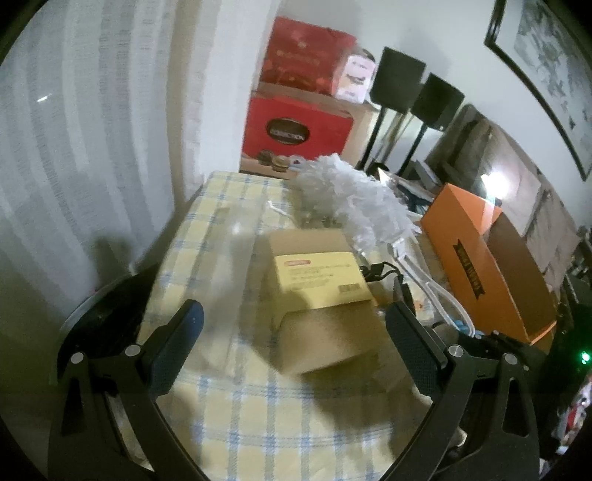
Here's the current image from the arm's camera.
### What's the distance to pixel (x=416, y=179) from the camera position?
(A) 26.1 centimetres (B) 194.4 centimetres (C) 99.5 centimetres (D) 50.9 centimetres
C

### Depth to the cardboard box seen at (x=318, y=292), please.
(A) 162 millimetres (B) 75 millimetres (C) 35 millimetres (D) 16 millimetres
A

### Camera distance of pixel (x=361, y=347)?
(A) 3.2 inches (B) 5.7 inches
B

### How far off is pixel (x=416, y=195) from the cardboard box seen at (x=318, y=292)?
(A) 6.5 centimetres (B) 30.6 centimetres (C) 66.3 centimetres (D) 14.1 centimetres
C

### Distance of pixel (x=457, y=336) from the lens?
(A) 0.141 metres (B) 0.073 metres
A

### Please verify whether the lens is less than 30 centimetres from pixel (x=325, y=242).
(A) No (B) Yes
B

